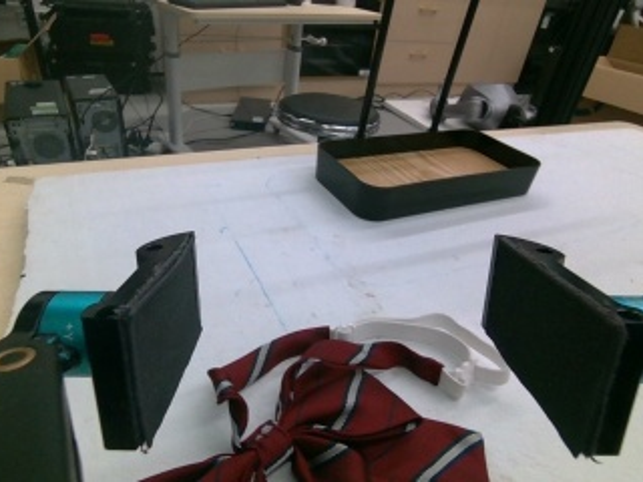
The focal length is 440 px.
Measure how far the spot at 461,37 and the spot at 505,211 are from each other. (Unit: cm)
17.0 centimetres.

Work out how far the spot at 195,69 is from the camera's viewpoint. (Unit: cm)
179.1 centimetres.

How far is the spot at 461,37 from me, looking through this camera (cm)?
41.3 centimetres.

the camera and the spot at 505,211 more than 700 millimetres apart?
No.

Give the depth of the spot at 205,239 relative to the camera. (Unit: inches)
11.8 inches.

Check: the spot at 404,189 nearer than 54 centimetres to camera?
Yes.

